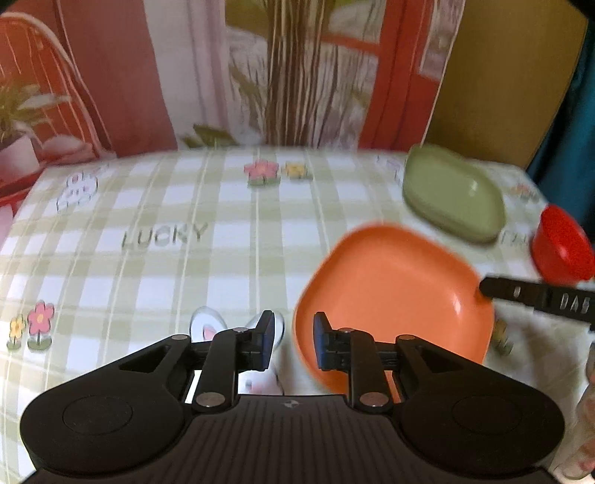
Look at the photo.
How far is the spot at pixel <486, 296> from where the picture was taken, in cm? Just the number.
18.4
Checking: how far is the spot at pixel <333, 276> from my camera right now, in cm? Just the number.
21.2
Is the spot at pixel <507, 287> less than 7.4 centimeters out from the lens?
no
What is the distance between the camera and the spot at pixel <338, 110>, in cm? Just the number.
35.9
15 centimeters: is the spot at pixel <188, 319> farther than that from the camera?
yes
